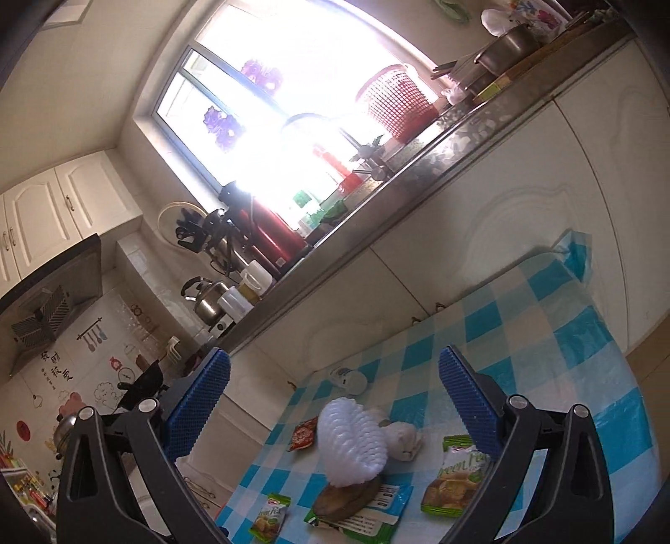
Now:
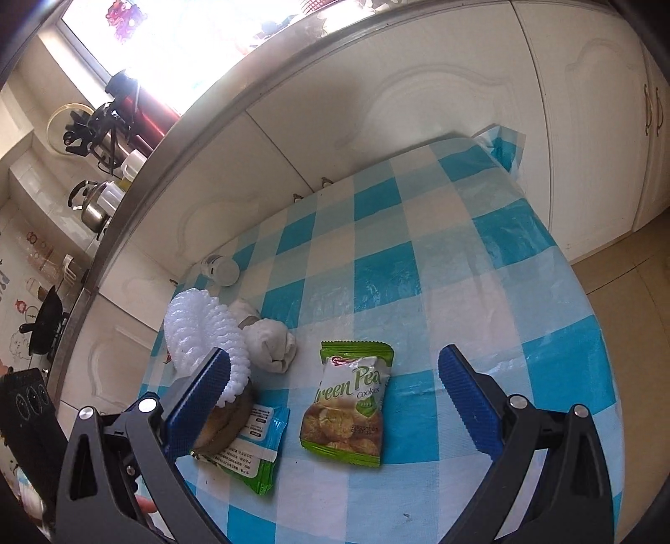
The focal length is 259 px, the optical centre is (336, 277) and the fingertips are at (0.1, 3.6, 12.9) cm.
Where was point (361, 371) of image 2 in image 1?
[474, 453]
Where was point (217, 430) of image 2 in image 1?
[349, 501]
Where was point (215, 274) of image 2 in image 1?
[347, 385]
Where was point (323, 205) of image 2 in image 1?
[439, 328]
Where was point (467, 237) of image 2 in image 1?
[549, 348]
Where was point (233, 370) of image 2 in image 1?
[376, 456]
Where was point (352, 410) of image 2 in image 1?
[465, 480]
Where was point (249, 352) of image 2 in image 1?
[388, 445]
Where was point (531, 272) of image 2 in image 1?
[593, 366]
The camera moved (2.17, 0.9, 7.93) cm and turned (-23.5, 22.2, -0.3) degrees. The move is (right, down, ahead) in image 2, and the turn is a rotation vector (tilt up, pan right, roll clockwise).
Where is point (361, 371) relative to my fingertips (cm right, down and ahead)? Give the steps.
Same point in image 1: (474, 453)
Lens distortion: too large to triangulate
Estimated depth ≈ 14.8 cm
Right of the camera ≈ 1.5 cm
Down from the camera ≈ 5.6 cm
Offset = (right, down, depth) - fingertips = (1.5, 5.6, 14.8) - (0.1, 3.6, 12.9) = (1.4, 2.0, 1.9) cm
Is that point where the fingertips would close? no
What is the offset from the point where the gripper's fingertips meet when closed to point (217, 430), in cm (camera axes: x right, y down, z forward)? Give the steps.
Same point in image 1: (349, 501)
Lens distortion: too large to triangulate
Estimated depth ≈ 15.9 cm
Right of the camera ≈ -9.2 cm
Down from the camera ≈ 11.9 cm
Offset = (right, down, depth) - fingertips = (-9.2, 11.9, 15.9) - (0.1, 3.6, 12.9) = (-9.3, 8.3, 3.0) cm
Is that point where the fingertips would close? no
